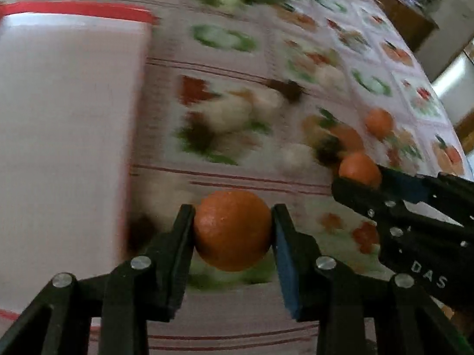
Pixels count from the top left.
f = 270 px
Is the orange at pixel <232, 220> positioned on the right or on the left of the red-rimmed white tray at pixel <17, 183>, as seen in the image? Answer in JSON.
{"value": "right"}

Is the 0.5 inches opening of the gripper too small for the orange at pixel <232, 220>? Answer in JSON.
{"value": true}

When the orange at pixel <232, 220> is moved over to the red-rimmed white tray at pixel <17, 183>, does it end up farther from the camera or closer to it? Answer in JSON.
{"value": "farther"}

